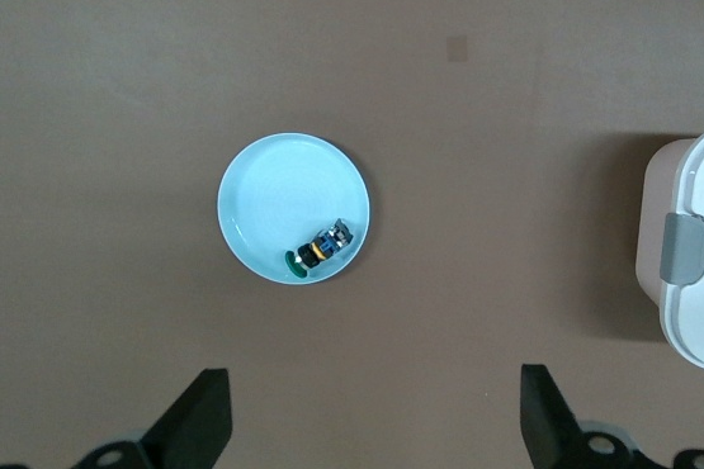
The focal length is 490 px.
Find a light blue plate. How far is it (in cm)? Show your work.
Location: (286, 188)
Edges: (218, 208), (369, 208)
Size in pixels = 369 - 218 = 151 px
True size ≈ 18.6 cm
Distance from the camera = focal length × true size / size in pixels = 490 × 18.6 / 151 = 60.4 cm
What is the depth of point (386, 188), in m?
0.61
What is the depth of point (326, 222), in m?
0.61
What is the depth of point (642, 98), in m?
0.58
